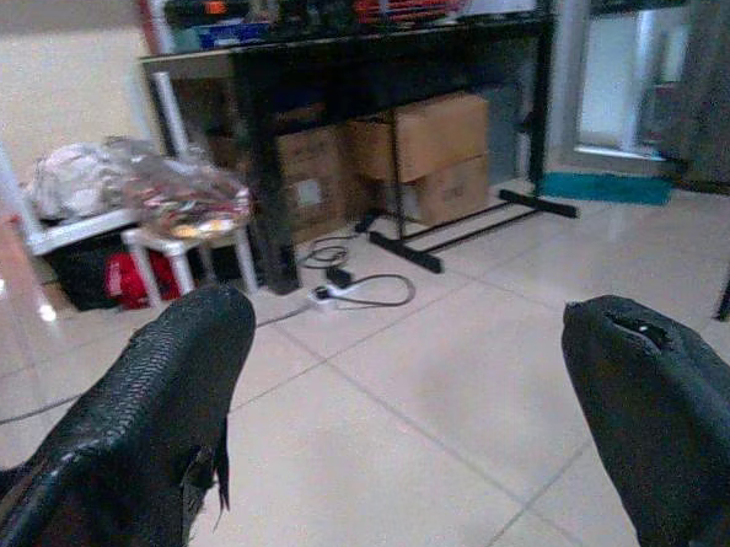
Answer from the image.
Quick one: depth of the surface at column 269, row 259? 57.2in.
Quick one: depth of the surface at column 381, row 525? 31.4in.
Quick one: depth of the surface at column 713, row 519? 2.5in.
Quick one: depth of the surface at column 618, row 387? 3.1in.
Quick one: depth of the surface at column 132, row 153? 52.0in.
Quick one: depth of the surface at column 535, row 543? 29.4in.
